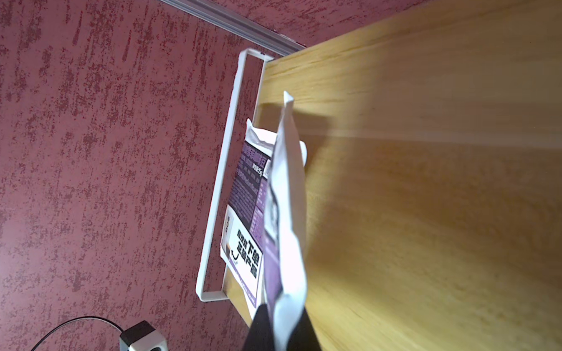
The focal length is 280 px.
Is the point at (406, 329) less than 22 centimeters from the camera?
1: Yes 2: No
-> 1
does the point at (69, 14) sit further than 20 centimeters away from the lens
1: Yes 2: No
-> 1
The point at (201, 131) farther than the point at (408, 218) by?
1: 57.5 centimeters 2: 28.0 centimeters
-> 1
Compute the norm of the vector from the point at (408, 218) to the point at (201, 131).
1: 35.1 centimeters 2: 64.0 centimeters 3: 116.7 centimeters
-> 2
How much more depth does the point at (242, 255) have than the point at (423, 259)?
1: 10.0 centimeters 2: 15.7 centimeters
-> 1
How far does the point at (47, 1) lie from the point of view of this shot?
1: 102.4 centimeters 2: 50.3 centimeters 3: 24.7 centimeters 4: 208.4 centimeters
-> 2
